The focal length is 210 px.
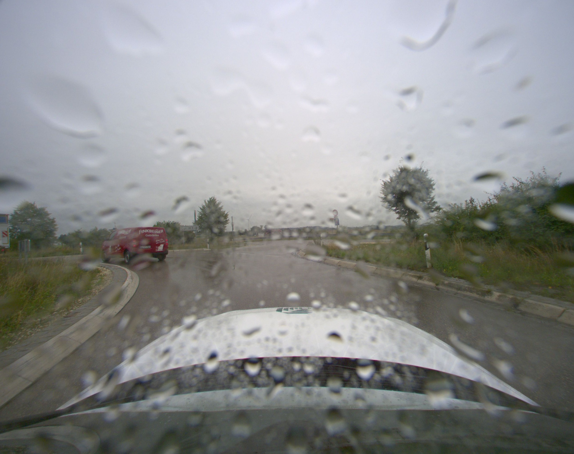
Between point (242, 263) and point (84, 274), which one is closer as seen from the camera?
point (84, 274)

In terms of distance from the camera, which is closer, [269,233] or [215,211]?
[215,211]

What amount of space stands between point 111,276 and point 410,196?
16.1 m

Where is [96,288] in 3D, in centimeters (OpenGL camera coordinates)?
(-507, -160, -560)

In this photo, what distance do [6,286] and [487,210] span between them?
56.1 feet

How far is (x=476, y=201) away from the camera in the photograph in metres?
11.1

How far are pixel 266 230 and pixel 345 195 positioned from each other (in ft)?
82.6

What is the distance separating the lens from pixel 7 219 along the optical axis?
51.2ft

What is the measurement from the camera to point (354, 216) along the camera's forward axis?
1948 centimetres

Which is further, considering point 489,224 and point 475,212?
point 475,212

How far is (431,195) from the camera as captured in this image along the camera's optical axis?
1520 cm

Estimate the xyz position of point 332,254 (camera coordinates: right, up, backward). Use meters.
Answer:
(2.11, -1.42, -10.84)

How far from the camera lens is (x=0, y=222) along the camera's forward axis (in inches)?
603

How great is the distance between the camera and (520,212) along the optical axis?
8.29m

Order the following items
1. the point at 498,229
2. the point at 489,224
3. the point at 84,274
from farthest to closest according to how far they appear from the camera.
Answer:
the point at 489,224
the point at 498,229
the point at 84,274

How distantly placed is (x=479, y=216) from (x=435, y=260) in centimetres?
638

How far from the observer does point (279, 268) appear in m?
8.45

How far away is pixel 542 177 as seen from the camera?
1023 cm

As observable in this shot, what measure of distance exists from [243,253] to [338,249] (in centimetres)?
670

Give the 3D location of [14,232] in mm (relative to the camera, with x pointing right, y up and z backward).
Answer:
(-20424, -507, -15891)

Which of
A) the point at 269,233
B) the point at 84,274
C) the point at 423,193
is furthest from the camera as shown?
the point at 269,233

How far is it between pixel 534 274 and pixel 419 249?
8.14ft

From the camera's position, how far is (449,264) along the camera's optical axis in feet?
20.1
